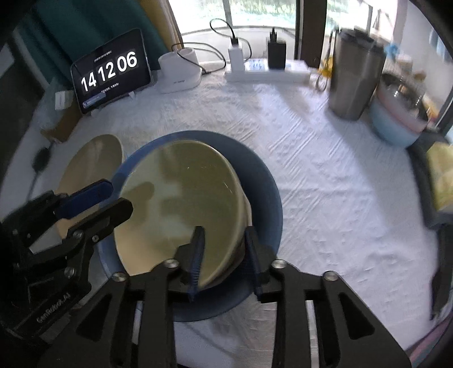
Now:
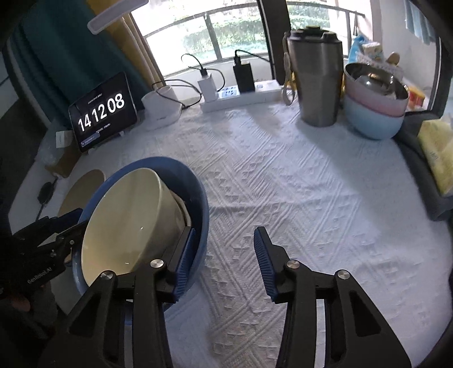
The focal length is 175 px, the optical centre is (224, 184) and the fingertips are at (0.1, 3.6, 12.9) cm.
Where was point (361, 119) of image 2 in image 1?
[385, 124]
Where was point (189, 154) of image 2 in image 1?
[217, 124]
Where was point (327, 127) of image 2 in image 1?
[352, 121]
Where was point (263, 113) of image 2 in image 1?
[292, 94]
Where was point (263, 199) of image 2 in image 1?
[298, 182]
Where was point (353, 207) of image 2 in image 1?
[370, 202]
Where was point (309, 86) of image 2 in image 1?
[346, 83]
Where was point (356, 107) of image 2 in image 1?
[382, 113]
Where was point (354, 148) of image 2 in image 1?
[373, 148]
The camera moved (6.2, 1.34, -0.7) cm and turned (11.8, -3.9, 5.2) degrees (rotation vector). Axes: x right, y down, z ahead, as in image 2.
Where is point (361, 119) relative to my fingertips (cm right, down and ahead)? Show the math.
In image 1: (385, 124)
Lens distortion: too large to triangulate
Depth by eye ≈ 18.5 cm
Right of the camera ≈ 20.5 cm
Down from the camera ≈ -9.8 cm
From the fingertips = (right, down, depth) - fingertips = (20.5, -9.8, 18.5) - (0.1, 3.6, 12.9) = (20.4, -13.4, 5.6) cm
Between the fingers? no
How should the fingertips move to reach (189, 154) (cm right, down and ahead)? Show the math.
In image 1: (217, 124)
Lens distortion: small
With the camera's turn undone = (217, 124) rotated by (-11.8, 3.9, -5.2) degrees = (225, 162)
Disparity in x = 225 - 189 = 36 px
Pixels from centre = 225 - 224 = 1 px
Depth = (focal length * move right - pixels from centre * move ahead) / disparity = (175 * 6.2 - 1 * (-0.7)) / 36 = (1085 - (-0.7)) / 36 = 1085.7 / 36 = 30.2 cm
Right of the camera ≈ -6.1 cm
Down from the camera ≈ -5.4 cm
From the fingertips = (right, down, depth) - fingertips = (-6.1, -5.4, 30.2) - (0.1, 3.6, 12.9) = (-6.2, -9.0, 17.3) cm
Between the fingers? no
